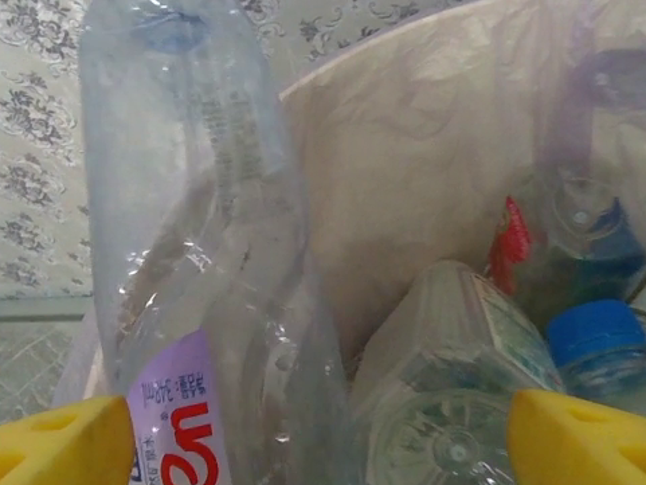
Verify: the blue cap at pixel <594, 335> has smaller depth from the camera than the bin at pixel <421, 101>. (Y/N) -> Y.
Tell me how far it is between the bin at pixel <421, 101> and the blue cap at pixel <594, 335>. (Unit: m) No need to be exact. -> 0.10 m.
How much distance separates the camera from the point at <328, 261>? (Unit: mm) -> 235 mm.
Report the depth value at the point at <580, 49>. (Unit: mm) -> 187 mm.
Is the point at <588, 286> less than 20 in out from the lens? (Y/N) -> Y.
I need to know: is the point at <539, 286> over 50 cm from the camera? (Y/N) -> N.
